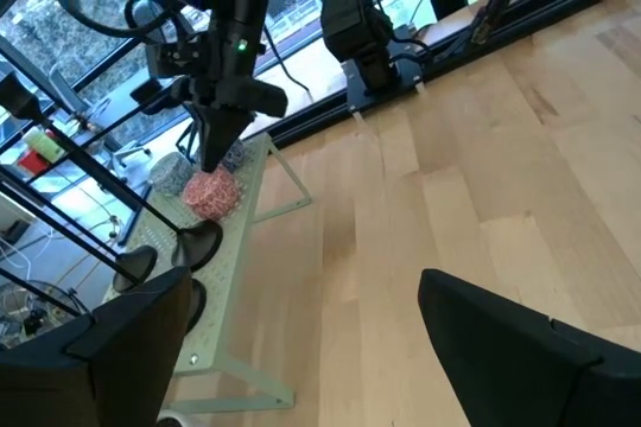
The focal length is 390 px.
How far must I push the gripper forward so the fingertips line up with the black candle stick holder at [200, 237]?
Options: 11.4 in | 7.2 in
11.4 in
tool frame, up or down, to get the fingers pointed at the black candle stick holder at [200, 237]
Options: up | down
down
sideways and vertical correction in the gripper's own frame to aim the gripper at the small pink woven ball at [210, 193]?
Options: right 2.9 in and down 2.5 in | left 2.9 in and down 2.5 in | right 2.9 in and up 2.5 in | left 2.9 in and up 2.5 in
left 2.9 in and down 2.5 in
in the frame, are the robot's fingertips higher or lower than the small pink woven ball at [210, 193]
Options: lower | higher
lower
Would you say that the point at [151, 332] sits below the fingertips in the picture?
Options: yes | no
yes
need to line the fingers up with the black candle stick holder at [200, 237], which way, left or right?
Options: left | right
left
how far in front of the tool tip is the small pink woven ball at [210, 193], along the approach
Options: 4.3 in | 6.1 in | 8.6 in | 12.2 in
12.2 in
